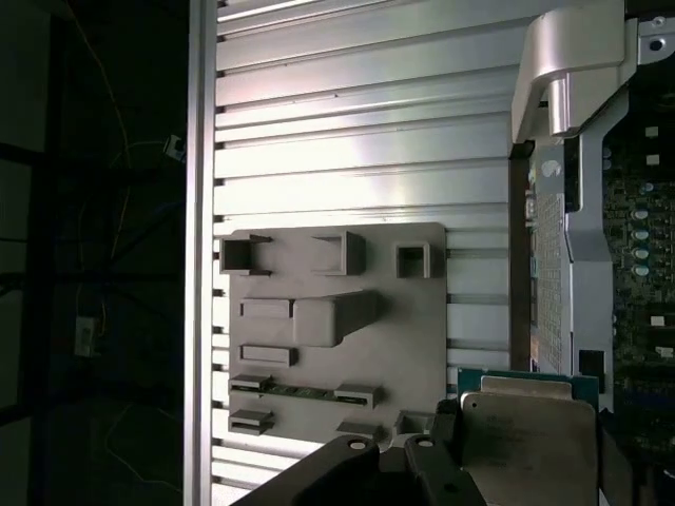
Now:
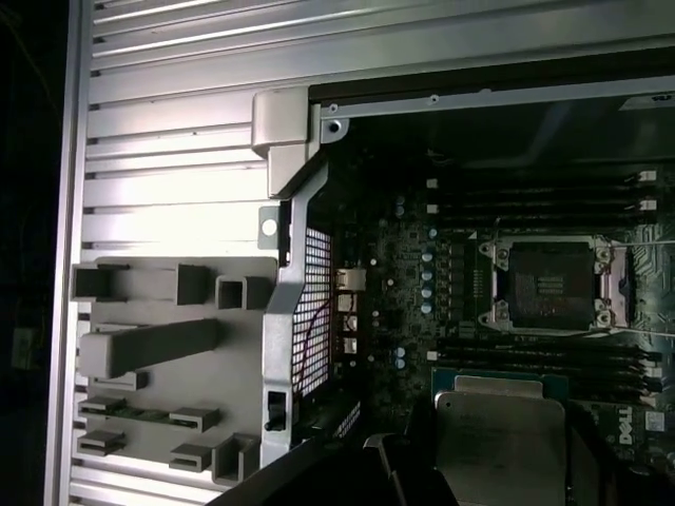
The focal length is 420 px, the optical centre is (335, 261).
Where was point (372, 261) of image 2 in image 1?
hidden
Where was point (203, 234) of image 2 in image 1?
[352, 201]
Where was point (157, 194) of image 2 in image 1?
[298, 161]
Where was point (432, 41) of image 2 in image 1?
out of view
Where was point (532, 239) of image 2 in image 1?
out of view
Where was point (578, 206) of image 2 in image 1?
out of view
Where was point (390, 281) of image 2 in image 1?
hidden
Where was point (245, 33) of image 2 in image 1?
out of view
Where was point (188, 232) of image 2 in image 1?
[335, 200]
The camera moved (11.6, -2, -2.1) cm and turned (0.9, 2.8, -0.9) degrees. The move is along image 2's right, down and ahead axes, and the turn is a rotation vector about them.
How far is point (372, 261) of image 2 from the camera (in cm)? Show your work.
In image 1: hidden, so can't triangulate
Depth by eye ≈ 30.2 cm
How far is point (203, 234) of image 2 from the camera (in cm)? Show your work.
In image 1: (352, 201)
Lens distortion: small
Without the rotation = (352, 201) rotated by (-0.9, -2.8, 0.9) degrees = (332, 208)
Disparity in x = 332 - 203 = 129 px
Pixels from centre = 332 - 335 = -3 px
Depth = (focal length × move right - pixels from centre × move ahead) / disparity = (420 × 11.6 - (-3) × (-2.1)) / 129 = (4872 - 6.3) / 129 = 4865.7 / 129 = 37.7 cm
